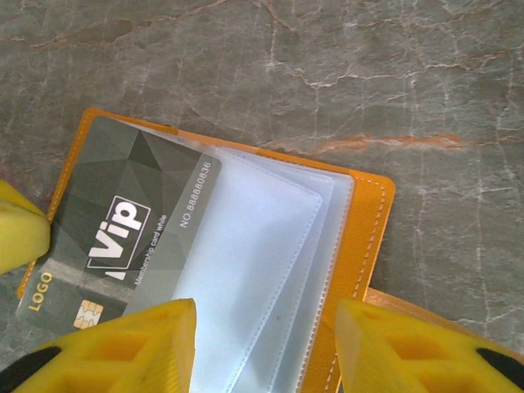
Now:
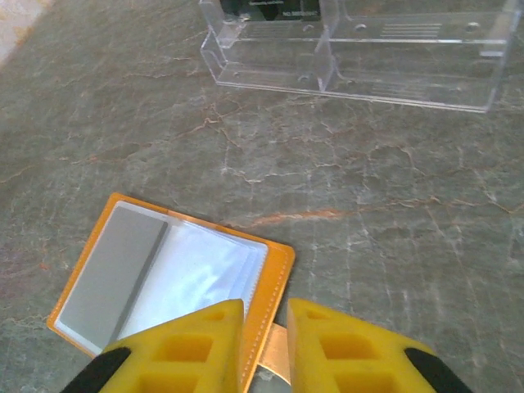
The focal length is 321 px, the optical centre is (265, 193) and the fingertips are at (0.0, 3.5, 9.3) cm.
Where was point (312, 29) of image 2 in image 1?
out of view
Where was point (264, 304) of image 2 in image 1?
[354, 260]
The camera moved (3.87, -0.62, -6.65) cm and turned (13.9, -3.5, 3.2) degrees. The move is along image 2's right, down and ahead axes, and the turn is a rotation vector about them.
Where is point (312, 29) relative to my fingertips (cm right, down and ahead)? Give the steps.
Same point in image 1: out of view, so can't triangulate
Depth ≈ 21.6 cm
Right of the camera ≈ 3.2 cm
Down from the camera ≈ -11.2 cm
Offset = (right, down, depth) - fingertips = (3.2, -11.2, 21.6) - (0.0, 3.5, 9.3) = (3.2, -14.7, 12.3) cm
Is that point where the fingertips would close? no
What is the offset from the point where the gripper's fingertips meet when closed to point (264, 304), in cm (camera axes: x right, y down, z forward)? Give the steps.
Same point in image 1: (354, 260)
Lens distortion: small
Corrected for the turn = (354, 260) rotated by (-13.9, 3.5, -3.2) degrees = (391, 343)
Parallax in x = 391 - 264 = 127 px
Pixels from centre = 391 - 265 = 126 px
Depth = (focal length · move right - pixels from centre · move ahead) / parallax = (321 · 3.87 - 126 · (-6.65)) / 127 = (1242.27 - (-837.9)) / 127 = 2080.17 / 127 = 16.4 cm
Right of the camera = (x - centre x) · depth / focal length = (264 - 265) · 16.4 / 321 = -0.1 cm
Down from the camera = (y - centre y) · depth / focal length = (304 - 193) · 16.4 / 321 = 5.7 cm
Offset = (right, down, depth) - fingertips = (-0.1, 5.7, 16.4) - (0.0, 3.5, 9.3) = (-0.1, 2.2, 7.1) cm
Is that point where the fingertips would close? no
